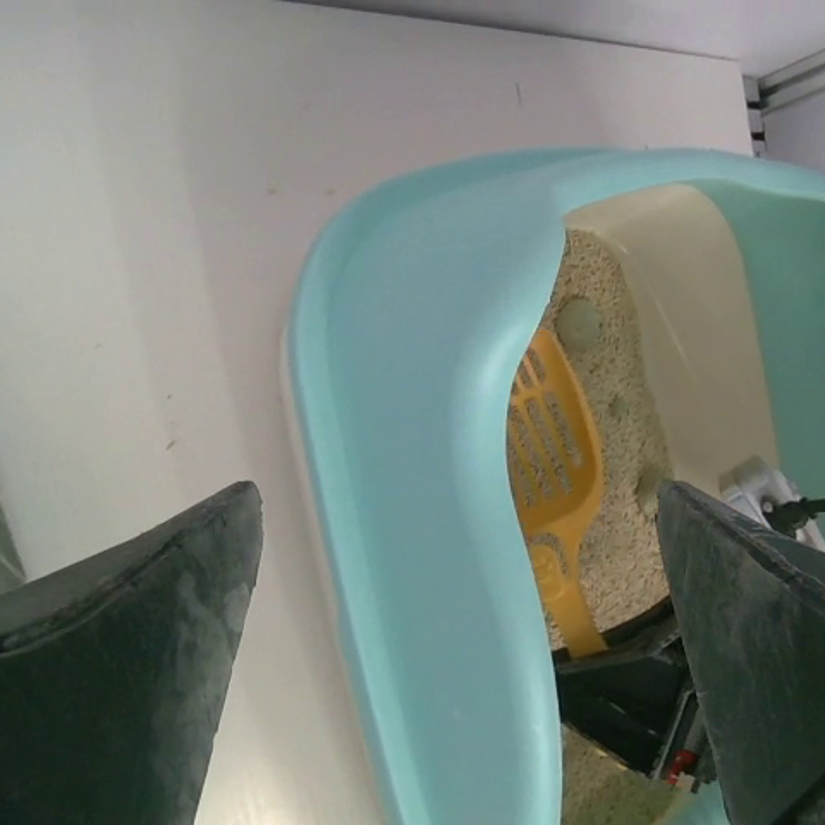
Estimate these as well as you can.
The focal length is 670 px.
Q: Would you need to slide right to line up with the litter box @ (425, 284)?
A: no
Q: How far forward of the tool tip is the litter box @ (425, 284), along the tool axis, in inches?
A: 4.0
